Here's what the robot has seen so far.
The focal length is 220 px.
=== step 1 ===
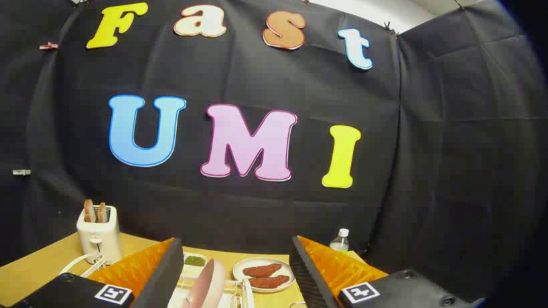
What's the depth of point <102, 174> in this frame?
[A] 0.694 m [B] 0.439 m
[A]
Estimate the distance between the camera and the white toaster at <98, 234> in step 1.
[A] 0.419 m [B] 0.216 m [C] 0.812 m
[A]
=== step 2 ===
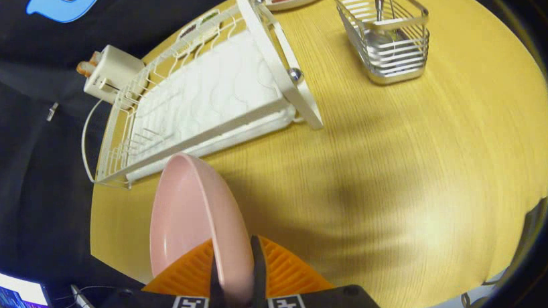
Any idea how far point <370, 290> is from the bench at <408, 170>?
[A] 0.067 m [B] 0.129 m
[B]
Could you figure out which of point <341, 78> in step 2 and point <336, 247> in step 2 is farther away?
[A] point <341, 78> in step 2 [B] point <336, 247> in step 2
[A]
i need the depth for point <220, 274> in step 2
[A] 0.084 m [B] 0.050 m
[A]
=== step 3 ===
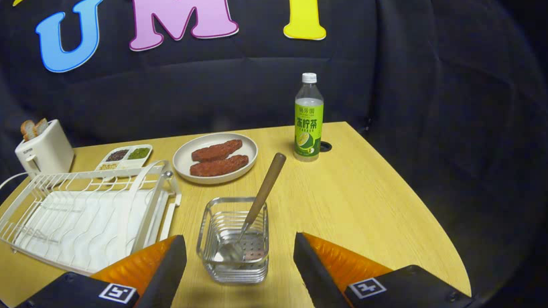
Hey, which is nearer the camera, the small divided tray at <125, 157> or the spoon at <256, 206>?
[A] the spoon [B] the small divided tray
[A]
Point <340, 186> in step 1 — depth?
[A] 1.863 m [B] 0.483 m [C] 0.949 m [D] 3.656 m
[C]
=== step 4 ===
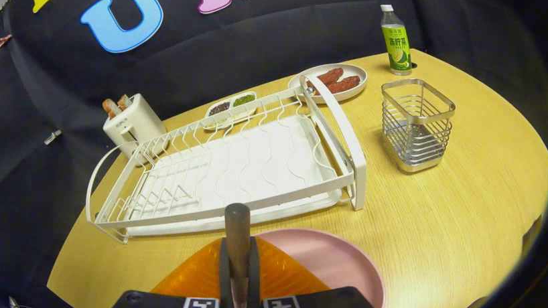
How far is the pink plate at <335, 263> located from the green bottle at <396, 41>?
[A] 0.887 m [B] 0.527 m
[B]
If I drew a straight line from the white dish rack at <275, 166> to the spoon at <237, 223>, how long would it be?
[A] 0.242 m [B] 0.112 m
[A]
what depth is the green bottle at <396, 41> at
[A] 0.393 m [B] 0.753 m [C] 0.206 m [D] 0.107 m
[A]
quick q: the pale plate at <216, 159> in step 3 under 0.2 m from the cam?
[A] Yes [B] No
[B]
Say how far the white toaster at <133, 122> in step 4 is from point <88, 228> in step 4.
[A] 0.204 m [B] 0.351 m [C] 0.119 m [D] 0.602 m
[B]
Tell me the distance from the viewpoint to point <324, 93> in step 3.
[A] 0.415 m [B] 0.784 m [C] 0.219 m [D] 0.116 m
[B]
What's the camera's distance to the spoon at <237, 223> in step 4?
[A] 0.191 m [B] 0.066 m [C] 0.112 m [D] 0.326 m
[C]
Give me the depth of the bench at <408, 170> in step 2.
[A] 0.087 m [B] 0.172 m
[B]
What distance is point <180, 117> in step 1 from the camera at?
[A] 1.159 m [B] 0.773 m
[B]
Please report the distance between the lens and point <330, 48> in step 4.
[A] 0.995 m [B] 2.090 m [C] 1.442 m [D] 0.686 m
[D]
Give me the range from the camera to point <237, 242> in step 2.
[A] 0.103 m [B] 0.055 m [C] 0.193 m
[A]
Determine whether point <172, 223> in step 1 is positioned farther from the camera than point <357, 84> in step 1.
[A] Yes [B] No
[B]
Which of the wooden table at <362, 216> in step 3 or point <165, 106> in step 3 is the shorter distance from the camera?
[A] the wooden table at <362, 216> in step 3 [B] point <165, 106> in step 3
[A]
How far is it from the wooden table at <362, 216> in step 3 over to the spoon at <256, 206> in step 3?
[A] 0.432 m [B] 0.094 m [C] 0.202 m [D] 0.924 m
[C]
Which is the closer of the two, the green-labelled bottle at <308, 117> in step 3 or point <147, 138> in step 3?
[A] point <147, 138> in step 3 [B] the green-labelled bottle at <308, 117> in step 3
[B]
